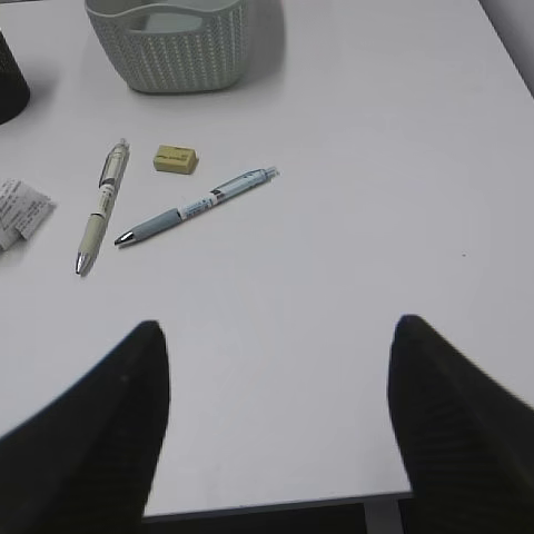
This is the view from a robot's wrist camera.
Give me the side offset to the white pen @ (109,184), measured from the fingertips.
Left by 13.5 centimetres.
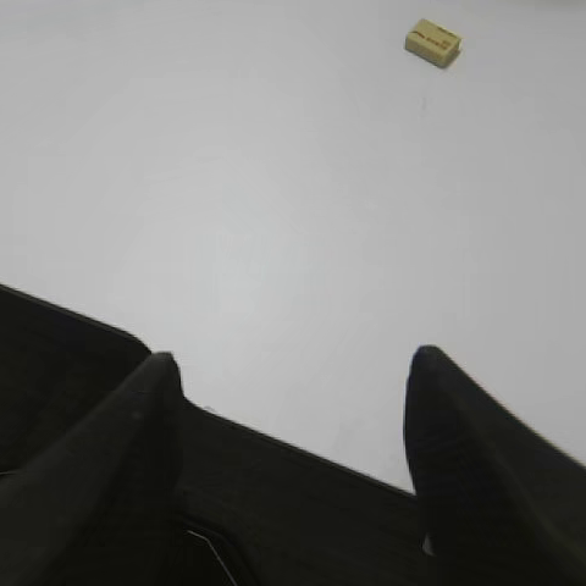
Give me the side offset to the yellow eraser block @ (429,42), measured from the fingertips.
Right by 9.3 centimetres.
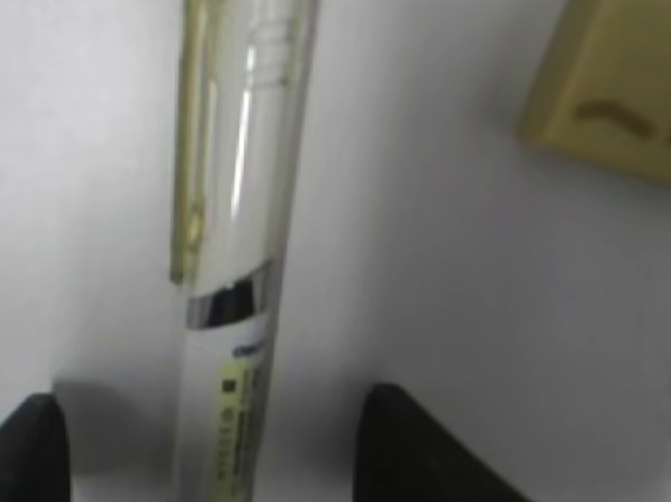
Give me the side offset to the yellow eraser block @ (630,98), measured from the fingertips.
Right by 4.6 centimetres.
